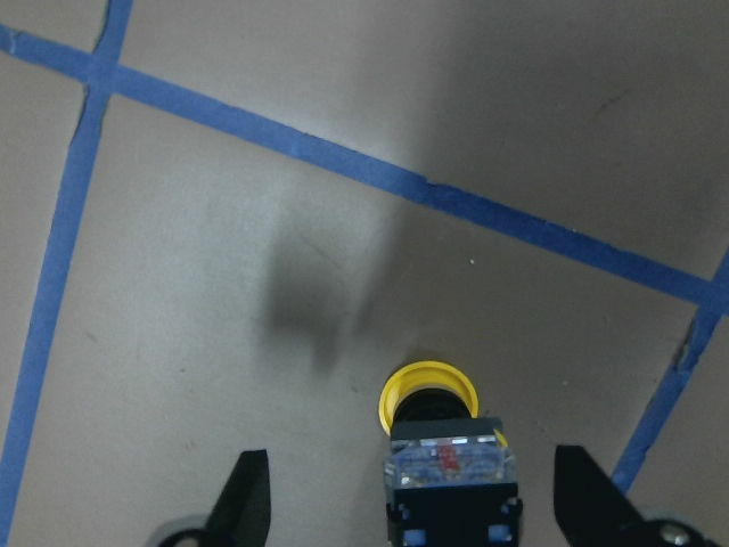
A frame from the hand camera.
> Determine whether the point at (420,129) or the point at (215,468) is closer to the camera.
point at (420,129)
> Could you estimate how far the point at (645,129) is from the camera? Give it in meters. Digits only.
0.189
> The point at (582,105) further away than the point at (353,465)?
No.
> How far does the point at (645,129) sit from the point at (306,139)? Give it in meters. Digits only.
0.121
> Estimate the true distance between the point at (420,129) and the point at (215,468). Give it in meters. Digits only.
0.159
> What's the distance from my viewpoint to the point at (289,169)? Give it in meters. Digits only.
0.192
